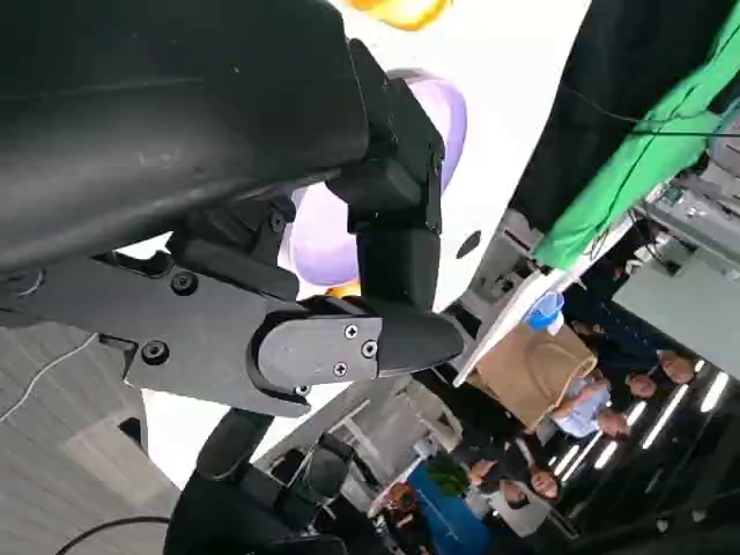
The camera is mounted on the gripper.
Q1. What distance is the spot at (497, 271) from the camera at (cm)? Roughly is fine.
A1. 126 cm

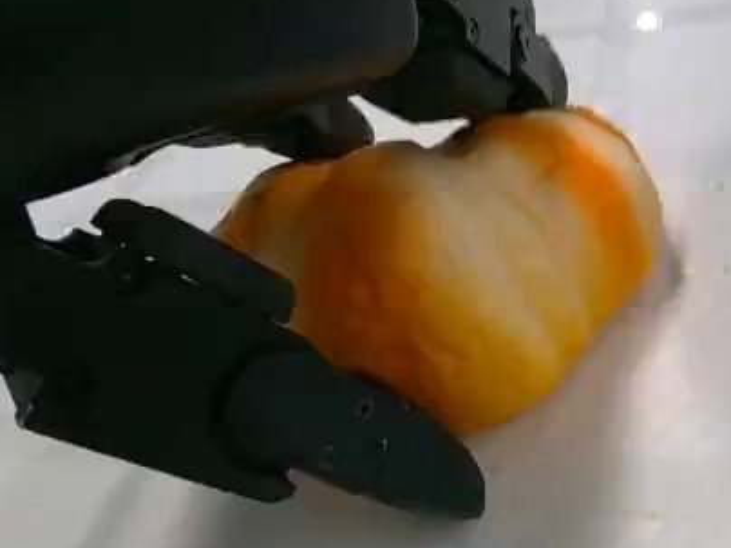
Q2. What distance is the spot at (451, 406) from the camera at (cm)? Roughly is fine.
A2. 12 cm

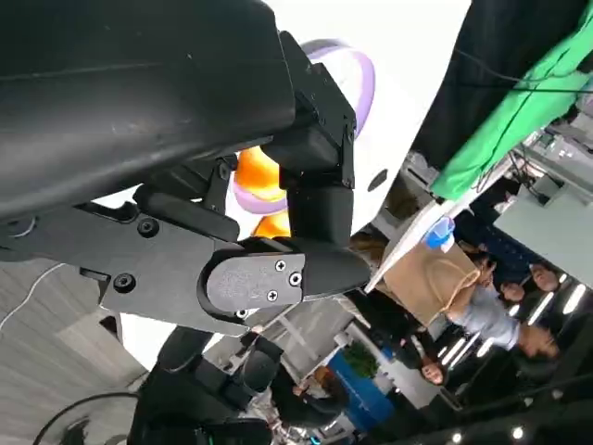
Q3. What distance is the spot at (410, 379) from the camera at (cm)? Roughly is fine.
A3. 551 cm

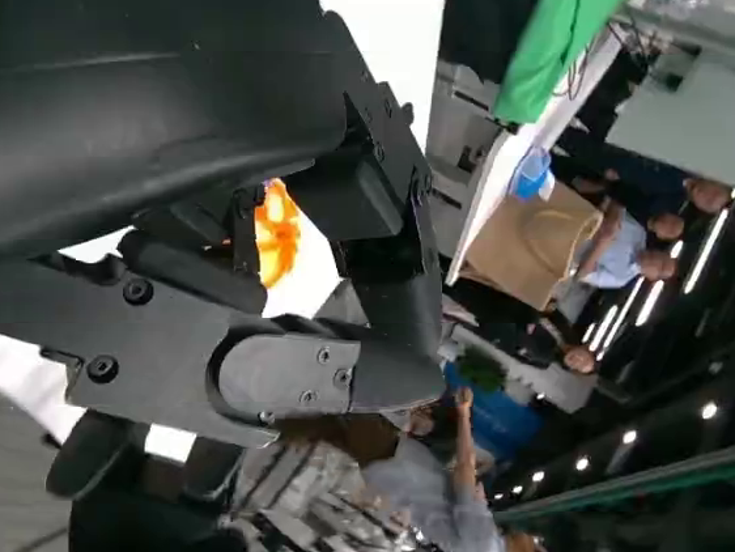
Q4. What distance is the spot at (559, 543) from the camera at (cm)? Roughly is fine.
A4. 422 cm

